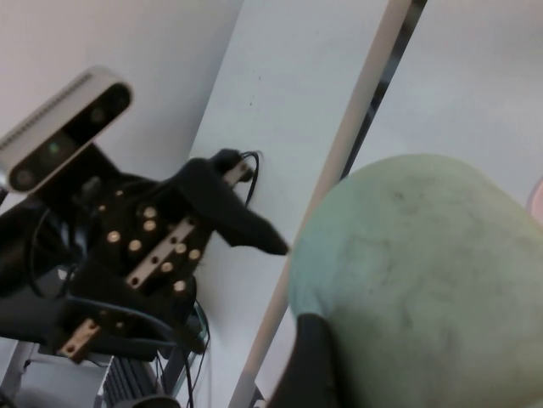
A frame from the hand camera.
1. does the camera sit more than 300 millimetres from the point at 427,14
yes
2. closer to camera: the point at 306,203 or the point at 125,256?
the point at 125,256
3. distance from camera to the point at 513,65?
495 millimetres
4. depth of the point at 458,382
88 millimetres
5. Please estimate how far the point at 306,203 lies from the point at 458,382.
628 millimetres
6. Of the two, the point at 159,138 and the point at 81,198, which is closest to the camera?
the point at 81,198
